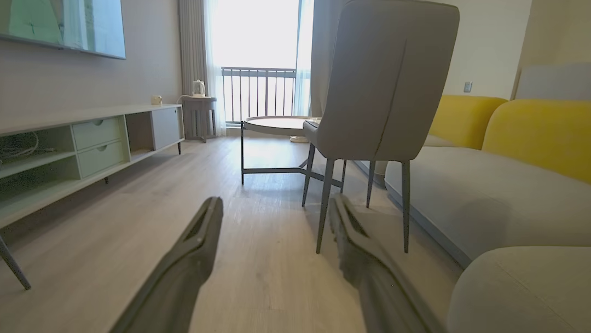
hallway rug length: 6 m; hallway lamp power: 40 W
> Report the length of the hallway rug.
6 m
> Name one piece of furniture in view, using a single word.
Chair
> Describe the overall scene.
This is a living room with a pale wood-look floor, a long low cabinet on the left and a sofa on the right. A high-backed chair stands near a round coffee table, and a bright window with a railing outside is at the far end. Two dark gripper fingers reach in from the bottom of the view.
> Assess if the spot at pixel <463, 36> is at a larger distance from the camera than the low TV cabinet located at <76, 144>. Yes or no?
Yes.
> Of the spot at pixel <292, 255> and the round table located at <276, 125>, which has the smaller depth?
The spot at pixel <292, 255>.
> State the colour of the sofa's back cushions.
The sofa's back cushions are yellow.
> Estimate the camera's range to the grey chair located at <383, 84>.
About 0.92 metres.
